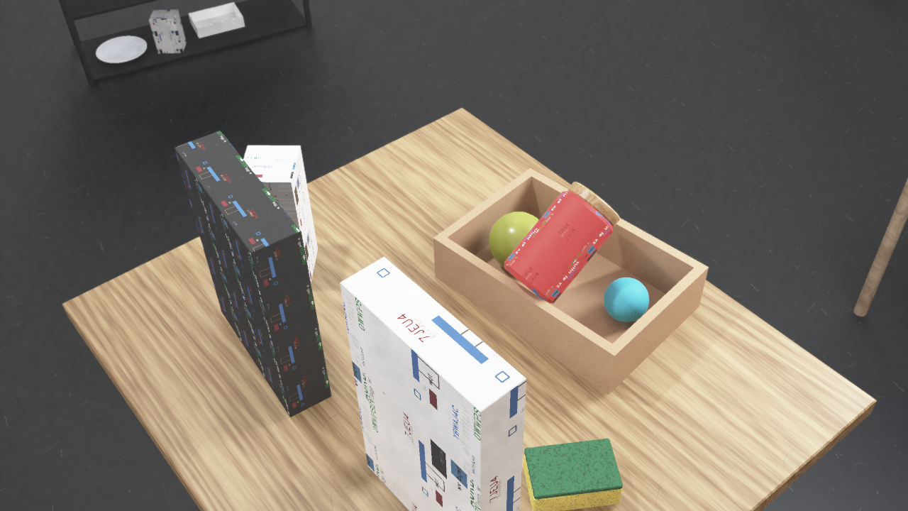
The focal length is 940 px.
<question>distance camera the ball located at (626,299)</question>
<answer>1.19 metres</answer>
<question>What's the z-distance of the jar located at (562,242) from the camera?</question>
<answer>1.15 metres</answer>
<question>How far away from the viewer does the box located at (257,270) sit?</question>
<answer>0.96 metres</answer>
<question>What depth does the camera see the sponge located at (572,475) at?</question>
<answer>1.03 metres</answer>
